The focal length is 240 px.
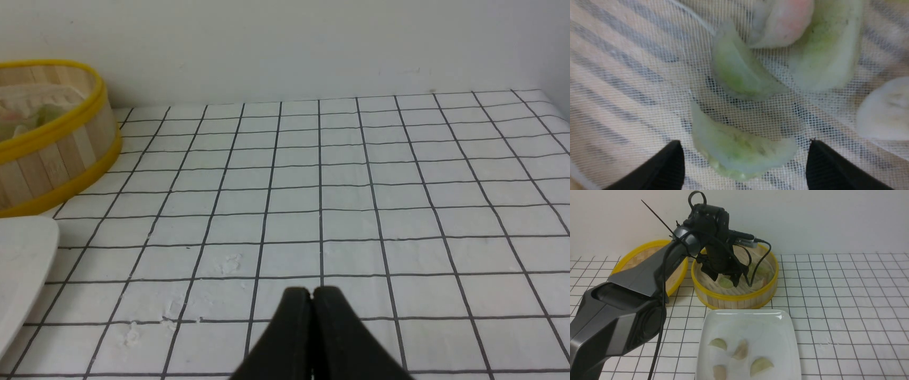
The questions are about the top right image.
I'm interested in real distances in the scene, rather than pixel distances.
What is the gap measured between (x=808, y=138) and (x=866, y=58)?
0.175ft

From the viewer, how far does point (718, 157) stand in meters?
0.121

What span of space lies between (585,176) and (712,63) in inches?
3.57

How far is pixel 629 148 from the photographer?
0.133 metres

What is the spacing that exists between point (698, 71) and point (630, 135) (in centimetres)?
5.3

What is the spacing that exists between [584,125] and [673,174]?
0.065 m

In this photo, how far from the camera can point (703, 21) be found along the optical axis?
122mm

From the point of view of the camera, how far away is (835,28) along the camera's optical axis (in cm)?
11.6

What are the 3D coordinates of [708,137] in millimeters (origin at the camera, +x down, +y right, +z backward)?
(21, -17, -124)

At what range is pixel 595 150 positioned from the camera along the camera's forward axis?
0.132m

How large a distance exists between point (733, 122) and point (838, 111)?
2.29 inches

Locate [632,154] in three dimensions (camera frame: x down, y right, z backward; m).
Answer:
(0.031, -0.060, -0.134)

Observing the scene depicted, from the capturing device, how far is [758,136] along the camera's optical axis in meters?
0.133

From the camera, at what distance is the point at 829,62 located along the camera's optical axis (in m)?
0.119

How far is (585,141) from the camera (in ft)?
0.428

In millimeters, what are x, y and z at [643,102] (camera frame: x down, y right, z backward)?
(2, -52, -129)

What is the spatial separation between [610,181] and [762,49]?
110mm

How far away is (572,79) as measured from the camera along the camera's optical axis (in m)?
0.125
